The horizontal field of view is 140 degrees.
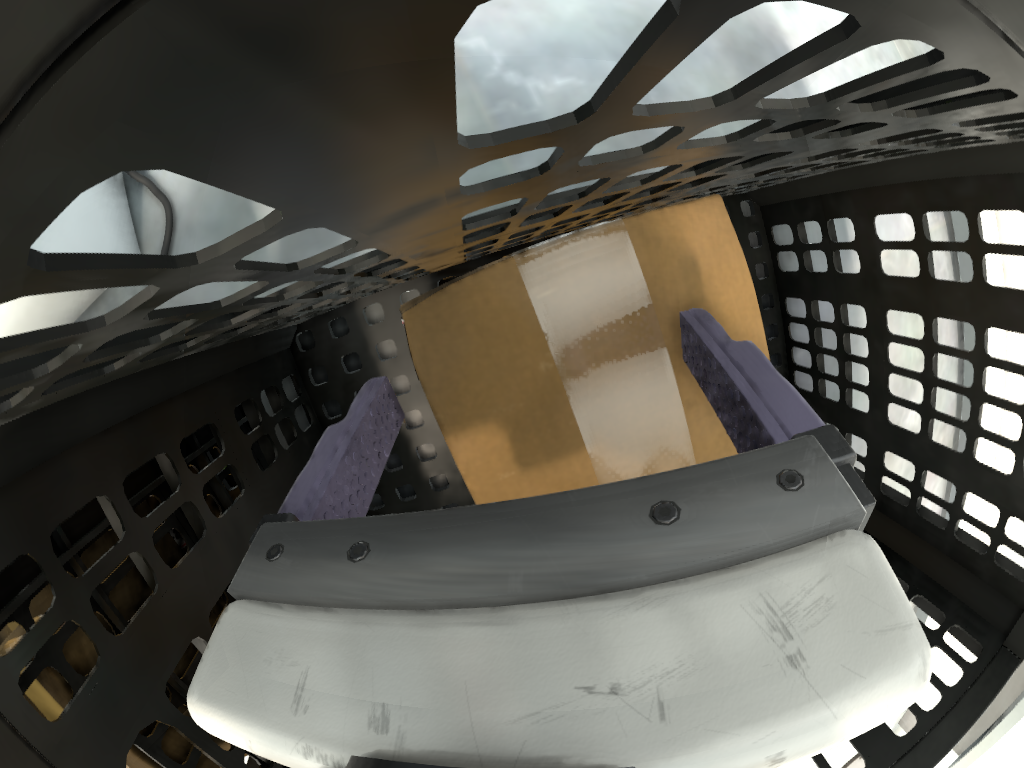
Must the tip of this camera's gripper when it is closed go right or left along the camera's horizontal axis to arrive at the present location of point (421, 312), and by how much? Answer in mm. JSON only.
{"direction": "left", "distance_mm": 41}

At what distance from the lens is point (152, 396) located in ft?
0.418

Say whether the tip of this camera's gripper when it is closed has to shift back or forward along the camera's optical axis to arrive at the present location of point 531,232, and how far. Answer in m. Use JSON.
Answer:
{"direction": "forward", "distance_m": 0.061}

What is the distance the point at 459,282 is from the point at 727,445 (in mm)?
137

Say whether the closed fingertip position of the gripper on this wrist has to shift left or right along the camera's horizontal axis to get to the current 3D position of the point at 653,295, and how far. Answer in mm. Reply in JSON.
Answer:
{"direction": "right", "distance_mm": 48}

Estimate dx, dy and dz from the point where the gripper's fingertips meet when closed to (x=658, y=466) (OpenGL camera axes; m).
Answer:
(0.056, -0.042, -0.020)

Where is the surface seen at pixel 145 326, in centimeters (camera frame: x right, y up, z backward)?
(-7.5, 1.2, -6.2)

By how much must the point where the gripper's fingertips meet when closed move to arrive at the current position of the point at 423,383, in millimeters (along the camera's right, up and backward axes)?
(-41, -6, -1)

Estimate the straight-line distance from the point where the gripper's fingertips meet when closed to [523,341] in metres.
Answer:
0.010

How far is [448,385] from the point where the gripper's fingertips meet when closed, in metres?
0.032

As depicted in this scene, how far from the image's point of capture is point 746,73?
0.904 feet

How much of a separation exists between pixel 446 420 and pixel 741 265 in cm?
13.9

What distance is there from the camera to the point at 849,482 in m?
0.060

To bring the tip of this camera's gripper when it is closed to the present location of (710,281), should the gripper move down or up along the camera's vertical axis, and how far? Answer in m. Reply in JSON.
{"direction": "up", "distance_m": 0.036}

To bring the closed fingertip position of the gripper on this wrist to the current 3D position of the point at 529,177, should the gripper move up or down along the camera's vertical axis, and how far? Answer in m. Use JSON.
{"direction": "up", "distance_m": 0.035}

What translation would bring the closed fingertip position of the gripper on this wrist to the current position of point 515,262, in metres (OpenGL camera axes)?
(-0.006, 0.037, 0.006)

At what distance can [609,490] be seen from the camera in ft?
0.207

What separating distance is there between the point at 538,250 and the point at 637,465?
0.319ft

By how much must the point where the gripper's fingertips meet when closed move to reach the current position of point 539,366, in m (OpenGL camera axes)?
(0.003, 0.000, -0.003)

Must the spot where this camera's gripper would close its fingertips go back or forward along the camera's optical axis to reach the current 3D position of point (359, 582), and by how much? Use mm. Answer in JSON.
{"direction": "back", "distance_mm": 94}
